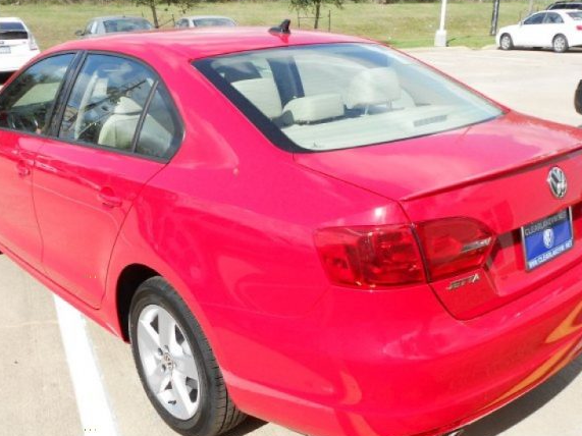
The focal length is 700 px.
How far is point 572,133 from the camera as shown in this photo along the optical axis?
293cm

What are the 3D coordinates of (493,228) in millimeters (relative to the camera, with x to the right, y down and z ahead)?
(672, 36, 2321)

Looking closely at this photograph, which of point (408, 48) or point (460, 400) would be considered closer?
point (460, 400)

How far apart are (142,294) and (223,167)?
746mm

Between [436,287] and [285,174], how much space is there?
2.08ft

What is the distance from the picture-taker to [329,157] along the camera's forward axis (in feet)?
8.23

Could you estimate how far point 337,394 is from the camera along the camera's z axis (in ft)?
7.43

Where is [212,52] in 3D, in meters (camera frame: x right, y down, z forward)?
(-0.35, -0.74, 3.13)

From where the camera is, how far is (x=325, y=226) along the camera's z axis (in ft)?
7.19

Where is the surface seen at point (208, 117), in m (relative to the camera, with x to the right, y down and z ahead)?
(-0.32, -0.39, 2.74)

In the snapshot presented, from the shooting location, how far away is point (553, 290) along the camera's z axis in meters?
2.61

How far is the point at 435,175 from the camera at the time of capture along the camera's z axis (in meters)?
2.32

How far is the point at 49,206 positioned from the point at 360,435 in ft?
6.89

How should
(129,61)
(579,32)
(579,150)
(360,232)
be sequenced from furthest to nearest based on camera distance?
(579,32), (129,61), (579,150), (360,232)

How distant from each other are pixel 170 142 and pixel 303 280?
96 centimetres

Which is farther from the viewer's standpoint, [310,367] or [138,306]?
[138,306]

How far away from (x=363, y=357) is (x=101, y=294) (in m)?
1.57

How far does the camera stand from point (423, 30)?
38.7 metres

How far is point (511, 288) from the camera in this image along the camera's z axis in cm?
245

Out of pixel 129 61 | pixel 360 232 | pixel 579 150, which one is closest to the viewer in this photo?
pixel 360 232

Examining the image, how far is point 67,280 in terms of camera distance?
141 inches

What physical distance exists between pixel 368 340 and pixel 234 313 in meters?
0.52

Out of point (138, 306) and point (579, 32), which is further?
point (579, 32)
